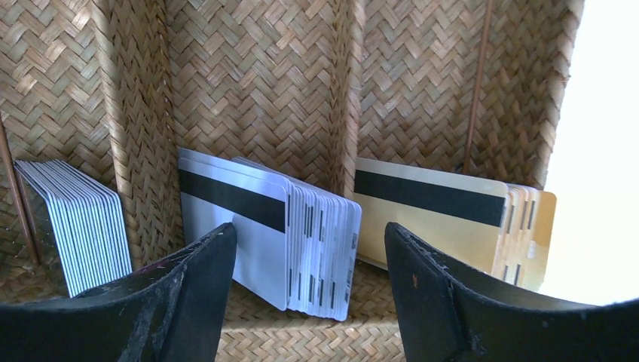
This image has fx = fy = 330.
Tell me which of the spot at <415, 39> and the spot at <145, 200> sits nearer to the lens. Tell me briefly.
The spot at <145, 200>, by the look of it.
In this picture, how far from the camera is the spot at <473, 199>? Use inches. Tell me briefly.
Maybe 5.3 inches.
how about the spot at <542, 225>, is it farther than 2 inches from the camera
Yes.
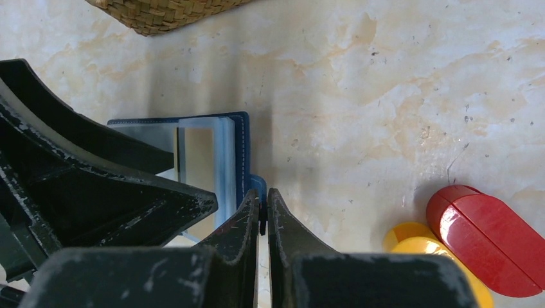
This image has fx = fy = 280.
Tell me which of the spot at <292, 33> and the spot at <13, 187> sits nearer to the lens. Tell me briefly.
The spot at <13, 187>, by the look of it.
In this picture, how far from the camera is the spot at <83, 122>? Use inches. Tell me briefly.
Maybe 7.3 inches.
how about the spot at <223, 182>, is it farther than 4 inches from the camera
Yes.
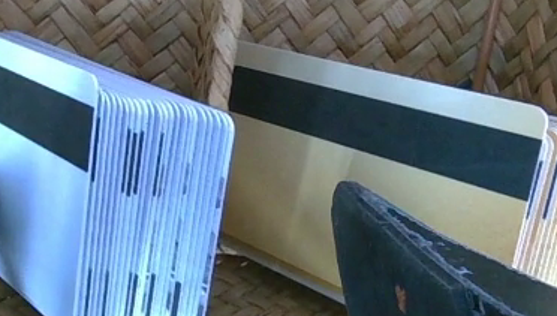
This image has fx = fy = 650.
Tell me which of the spot at <289, 210> and the spot at <42, 54> sits nearer to the lens. Tell me briefly.
The spot at <42, 54>, by the look of it.
In this picture, how far from the camera is the spot at <241, 163>? Use inches. Tell me briefly.
Maybe 7.0 inches.
how about the spot at <256, 249>, is it farther than 3.4 inches from the camera
Yes.
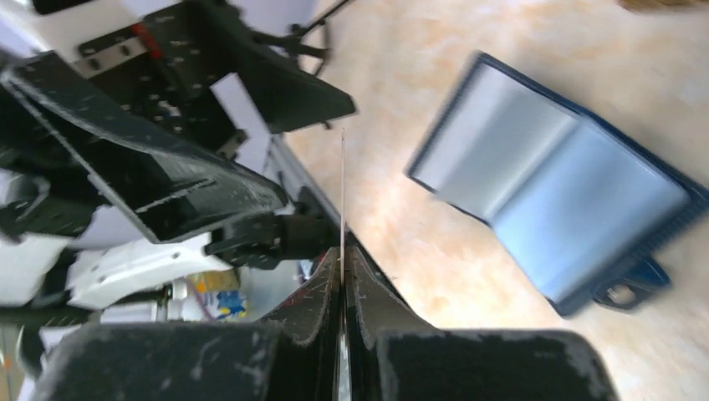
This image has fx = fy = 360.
Tell me which of the spot at <226, 238> and the spot at <295, 218> sits nearer to the lens. Tell me briefly.
The spot at <226, 238>, by the look of it.
In this picture, how far from the camera is the spot at <366, 51>? Use inches. Tell me briefly.
Maybe 17.6 inches.
how about the spot at <488, 170>, is it farther than 20 inches from the camera
No.
